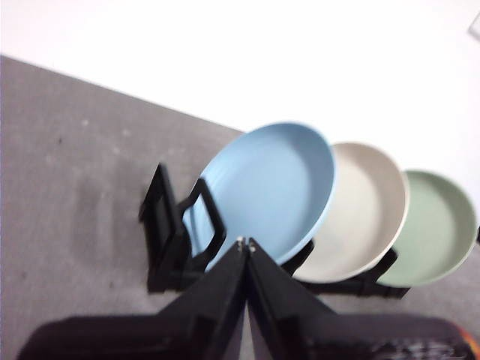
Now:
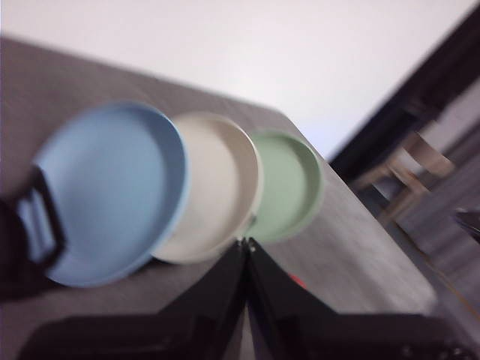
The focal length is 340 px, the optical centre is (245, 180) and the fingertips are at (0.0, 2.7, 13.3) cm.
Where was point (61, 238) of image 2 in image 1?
[221, 231]
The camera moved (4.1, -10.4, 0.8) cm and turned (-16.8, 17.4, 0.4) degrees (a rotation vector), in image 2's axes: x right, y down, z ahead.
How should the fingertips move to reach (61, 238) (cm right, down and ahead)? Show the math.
Same point in image 1: (221, 231)
Lens distortion: small
Corrected for the turn = (221, 231) rotated by (16.8, -17.4, -0.4) degrees = (111, 130)
Disparity in y = 130 - 238 = -108 px
Pixels from centre = 130 - 180 = -50 px
Depth = (focal length × move down - pixels from centre × move ahead) / disparity = (340 × (-10.4) - (-50) × 0.8) / (-108) = (-3536 - (-40)) / (-108) = -3496 / (-108) = 32.4 cm
Right of the camera = (x - centre x) × depth / focal length = (61 - 245) × 32.4 / 340 = -17.5 cm
Down from the camera = (y - centre y) × depth / focal length = (238 - 180) × 32.4 / 340 = 5.5 cm
Offset = (right, down, depth) - fingertips = (-17.5, 5.5, 32.4) - (0.0, 2.7, 13.3) = (-17.5, 2.8, 19.1) cm
If I closed now, would that point be between the fingertips? no
